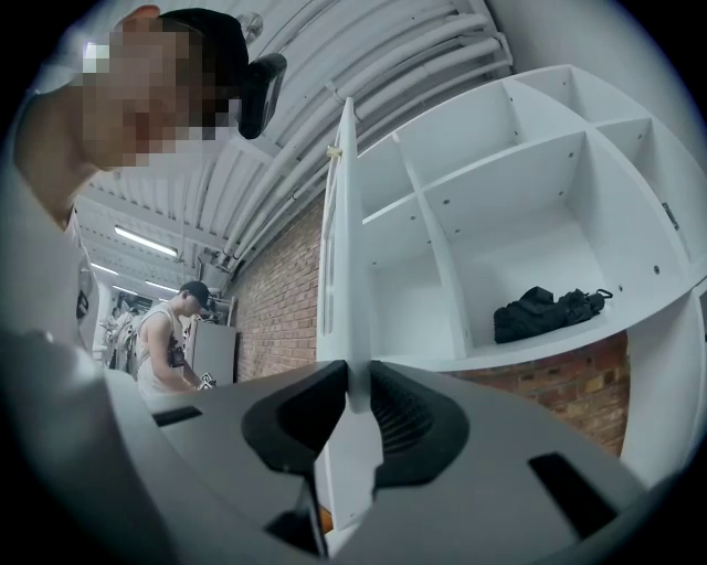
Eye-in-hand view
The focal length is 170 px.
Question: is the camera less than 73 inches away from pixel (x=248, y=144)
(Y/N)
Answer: Y.

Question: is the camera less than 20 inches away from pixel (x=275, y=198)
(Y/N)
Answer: N.

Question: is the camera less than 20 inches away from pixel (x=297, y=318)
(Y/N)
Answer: N.

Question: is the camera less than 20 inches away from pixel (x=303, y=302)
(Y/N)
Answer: N.

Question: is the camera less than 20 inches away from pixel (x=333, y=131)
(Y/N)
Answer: N.

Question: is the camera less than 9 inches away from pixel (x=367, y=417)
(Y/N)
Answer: N.

